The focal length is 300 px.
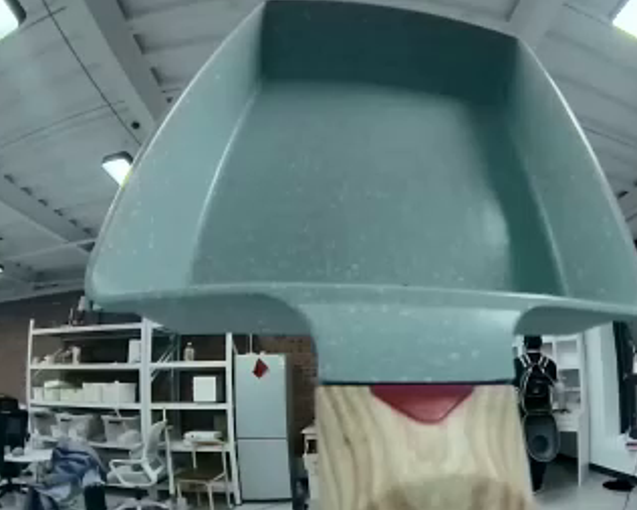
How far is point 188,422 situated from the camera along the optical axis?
3505 mm

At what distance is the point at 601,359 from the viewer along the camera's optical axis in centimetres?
218.0

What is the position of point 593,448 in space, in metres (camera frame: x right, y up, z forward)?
(2.967, -2.058, 1.960)

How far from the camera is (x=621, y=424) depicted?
181.5cm

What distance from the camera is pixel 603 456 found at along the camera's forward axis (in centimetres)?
178.4

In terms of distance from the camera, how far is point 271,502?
8.546 feet

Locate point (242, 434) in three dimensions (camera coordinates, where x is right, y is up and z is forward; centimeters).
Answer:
(-87.5, -173.1, 286.8)

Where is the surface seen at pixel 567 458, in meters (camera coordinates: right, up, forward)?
(3.022, -2.491, 2.353)

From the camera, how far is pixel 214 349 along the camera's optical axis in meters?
3.781

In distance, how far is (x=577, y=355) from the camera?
2381 mm

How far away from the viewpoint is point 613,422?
1859 millimetres

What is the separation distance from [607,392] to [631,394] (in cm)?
31.6

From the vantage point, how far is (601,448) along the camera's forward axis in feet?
6.060
